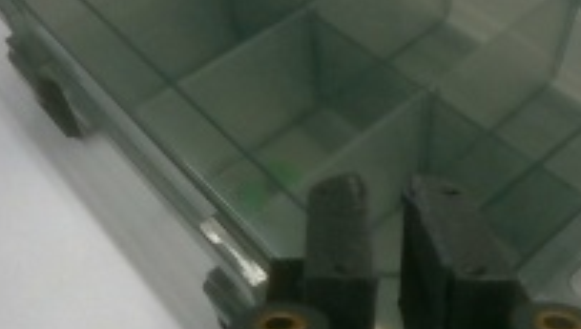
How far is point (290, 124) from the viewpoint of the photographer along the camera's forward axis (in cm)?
20.8

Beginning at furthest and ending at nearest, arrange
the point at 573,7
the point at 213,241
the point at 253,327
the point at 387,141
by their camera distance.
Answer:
the point at 573,7 → the point at 387,141 → the point at 213,241 → the point at 253,327

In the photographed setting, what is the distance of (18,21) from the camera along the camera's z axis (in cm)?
20.3

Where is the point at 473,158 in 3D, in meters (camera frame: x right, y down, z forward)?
(0.046, -0.001, 0.154)

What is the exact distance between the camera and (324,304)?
75 millimetres

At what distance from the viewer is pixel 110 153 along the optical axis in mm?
214

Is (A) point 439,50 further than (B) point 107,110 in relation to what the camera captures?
Yes

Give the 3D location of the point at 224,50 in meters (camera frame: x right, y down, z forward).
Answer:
(-0.024, -0.043, 0.236)

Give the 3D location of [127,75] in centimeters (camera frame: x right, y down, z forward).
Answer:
(-4.4, -2.4, 17.2)

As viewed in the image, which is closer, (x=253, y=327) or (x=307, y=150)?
(x=253, y=327)

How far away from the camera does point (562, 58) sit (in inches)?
7.72

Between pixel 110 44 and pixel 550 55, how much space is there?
0.437 feet

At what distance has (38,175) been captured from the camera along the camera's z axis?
0.694 feet

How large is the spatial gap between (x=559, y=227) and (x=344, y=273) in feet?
0.248

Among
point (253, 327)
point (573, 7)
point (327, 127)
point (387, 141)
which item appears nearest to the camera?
point (253, 327)

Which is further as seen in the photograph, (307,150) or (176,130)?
(307,150)

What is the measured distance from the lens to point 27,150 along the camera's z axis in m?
0.220

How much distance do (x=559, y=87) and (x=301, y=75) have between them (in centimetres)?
8.6

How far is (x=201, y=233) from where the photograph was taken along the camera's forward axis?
14.5 cm

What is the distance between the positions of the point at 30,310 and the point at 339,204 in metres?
0.124

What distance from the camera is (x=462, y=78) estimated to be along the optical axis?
16.4 centimetres

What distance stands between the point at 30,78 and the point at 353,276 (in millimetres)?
159
